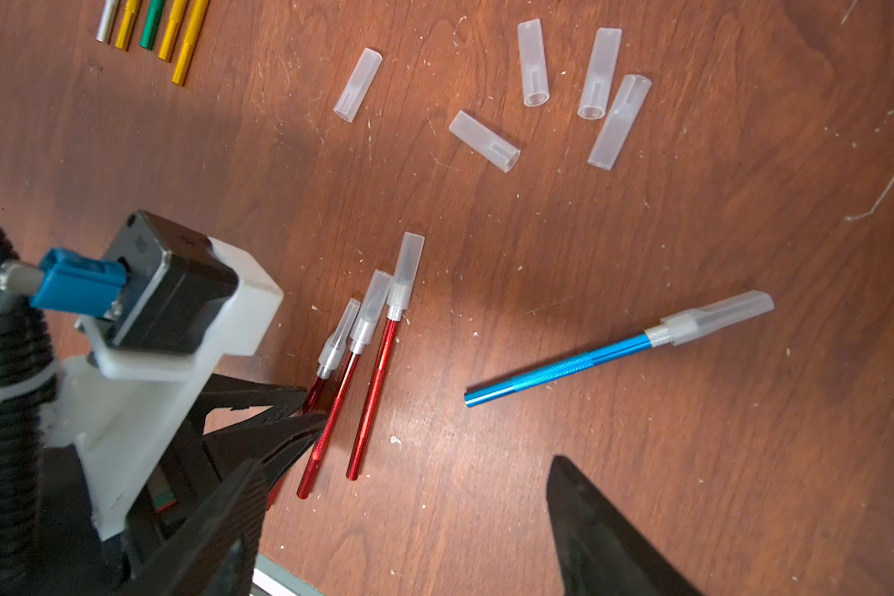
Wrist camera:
TCP to the translucent cap at pixel (688, 325) along tool axis	0.08 m.
required lateral move for the translucent cap at pixel (688, 325)	Right.
